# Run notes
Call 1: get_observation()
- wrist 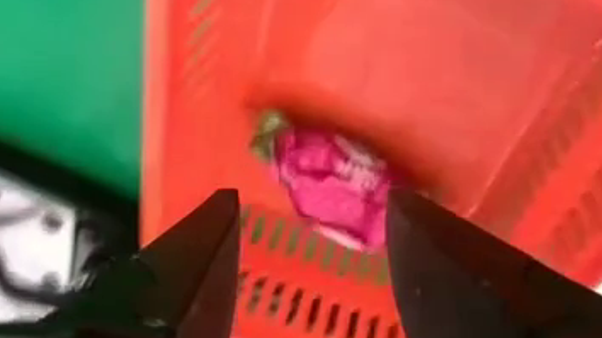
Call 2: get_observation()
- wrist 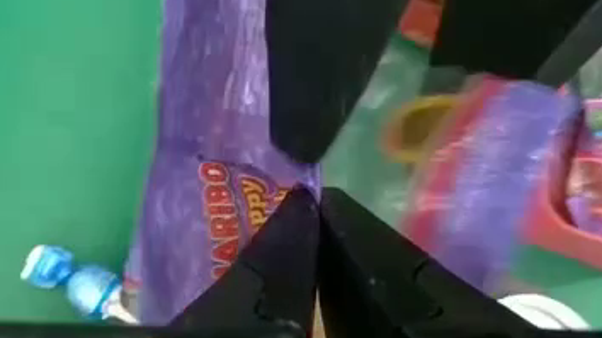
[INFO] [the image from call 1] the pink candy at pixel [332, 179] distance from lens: 185 mm
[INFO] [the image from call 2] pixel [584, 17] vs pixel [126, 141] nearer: pixel [584, 17]
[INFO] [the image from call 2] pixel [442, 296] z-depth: 67 mm
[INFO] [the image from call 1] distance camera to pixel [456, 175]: 191 mm
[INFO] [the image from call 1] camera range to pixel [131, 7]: 176 mm
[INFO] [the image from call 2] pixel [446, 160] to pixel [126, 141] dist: 188 mm
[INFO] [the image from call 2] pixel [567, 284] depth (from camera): 326 mm
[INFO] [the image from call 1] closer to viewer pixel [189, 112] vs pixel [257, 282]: pixel [189, 112]
